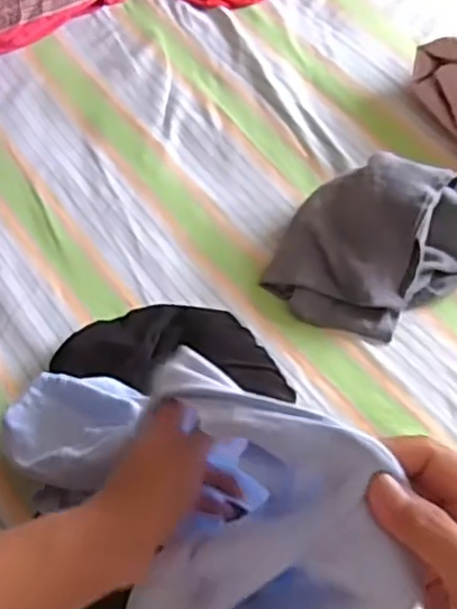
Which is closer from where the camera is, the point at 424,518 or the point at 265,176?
the point at 424,518

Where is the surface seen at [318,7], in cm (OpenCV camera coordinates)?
(16.9, -58.1, 138.0)

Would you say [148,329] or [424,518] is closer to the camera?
[424,518]

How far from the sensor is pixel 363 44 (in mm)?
1339

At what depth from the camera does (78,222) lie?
1008 millimetres

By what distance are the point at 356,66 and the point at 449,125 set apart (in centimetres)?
20.9

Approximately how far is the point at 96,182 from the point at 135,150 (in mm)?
93

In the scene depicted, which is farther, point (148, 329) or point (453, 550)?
point (148, 329)

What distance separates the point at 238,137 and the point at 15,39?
41.9 centimetres

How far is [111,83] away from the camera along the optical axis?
1166 mm

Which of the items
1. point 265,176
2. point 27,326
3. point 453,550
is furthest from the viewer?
point 265,176

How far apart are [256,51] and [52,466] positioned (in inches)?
34.12

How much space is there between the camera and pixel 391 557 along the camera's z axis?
0.332 m

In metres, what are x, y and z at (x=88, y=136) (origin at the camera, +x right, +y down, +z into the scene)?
(-0.227, -0.273, 1.103)

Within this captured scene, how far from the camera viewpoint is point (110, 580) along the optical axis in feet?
1.370

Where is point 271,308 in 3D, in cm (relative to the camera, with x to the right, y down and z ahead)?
(5.4, 0.4, 99.7)

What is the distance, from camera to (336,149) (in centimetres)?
117.8

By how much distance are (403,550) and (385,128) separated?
3.273 ft

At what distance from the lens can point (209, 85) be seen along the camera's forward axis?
1207 millimetres

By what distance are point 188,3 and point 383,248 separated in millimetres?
645

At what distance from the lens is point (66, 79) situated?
116.0 cm

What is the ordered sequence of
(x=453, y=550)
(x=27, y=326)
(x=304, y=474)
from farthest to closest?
(x=27, y=326), (x=304, y=474), (x=453, y=550)

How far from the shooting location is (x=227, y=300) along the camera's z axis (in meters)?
0.991
